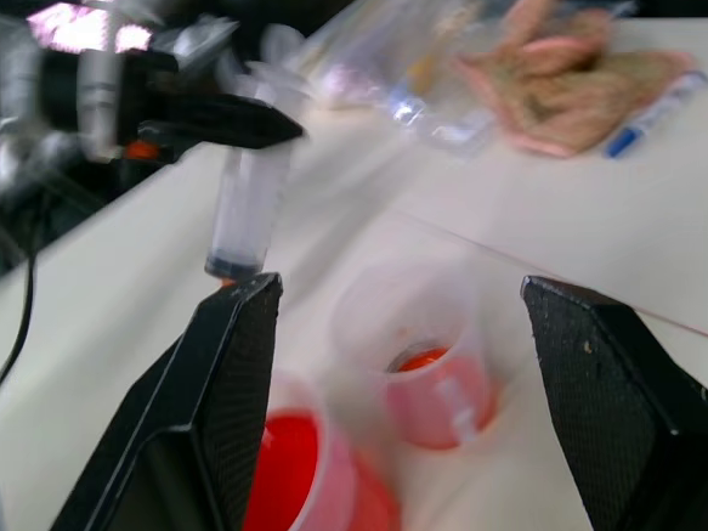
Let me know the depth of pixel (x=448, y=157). 49.4 cm
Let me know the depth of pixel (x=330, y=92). 62.1 cm
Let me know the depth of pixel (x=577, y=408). 7.7 cm
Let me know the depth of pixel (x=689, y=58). 46.9 cm
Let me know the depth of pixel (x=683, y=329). 27.4 cm
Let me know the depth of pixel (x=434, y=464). 27.0 cm
